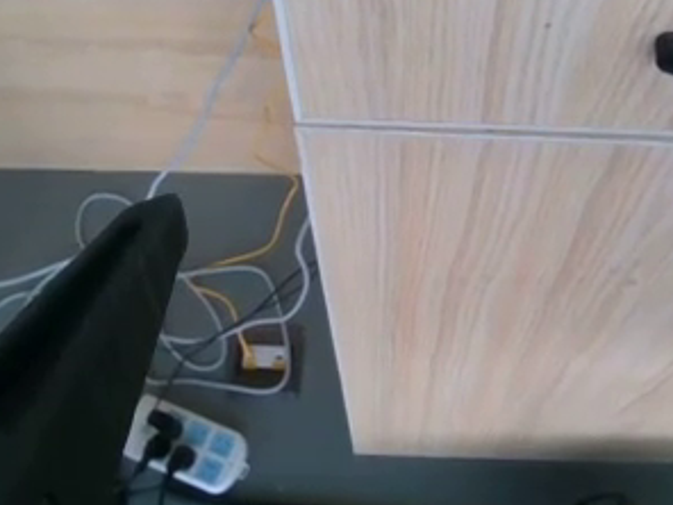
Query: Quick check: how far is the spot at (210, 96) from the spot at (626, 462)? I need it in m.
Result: 0.753 m
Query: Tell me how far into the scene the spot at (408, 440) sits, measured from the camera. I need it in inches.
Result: 35.9 in
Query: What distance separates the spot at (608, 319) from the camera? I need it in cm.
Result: 56.5 cm
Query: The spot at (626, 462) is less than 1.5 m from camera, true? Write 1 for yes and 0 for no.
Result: 1
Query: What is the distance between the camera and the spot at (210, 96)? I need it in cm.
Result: 104.5 cm
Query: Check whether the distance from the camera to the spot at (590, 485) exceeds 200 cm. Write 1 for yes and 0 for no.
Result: 0
